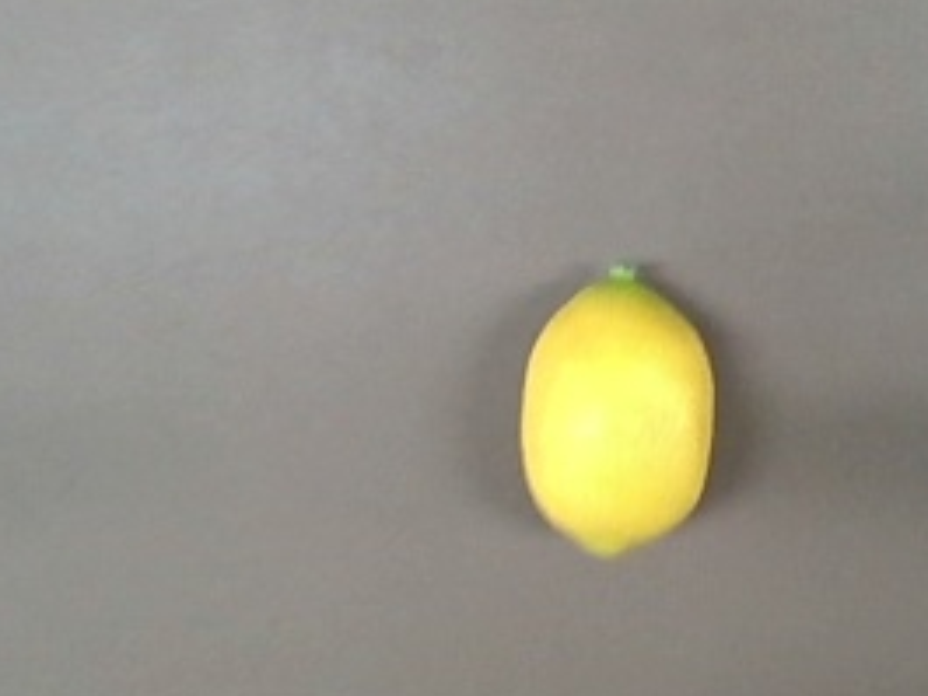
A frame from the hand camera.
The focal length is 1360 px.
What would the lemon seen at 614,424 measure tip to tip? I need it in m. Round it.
0.09 meters.
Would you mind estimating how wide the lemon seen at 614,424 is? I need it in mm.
60 millimeters.
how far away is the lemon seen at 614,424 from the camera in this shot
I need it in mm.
421 millimeters.
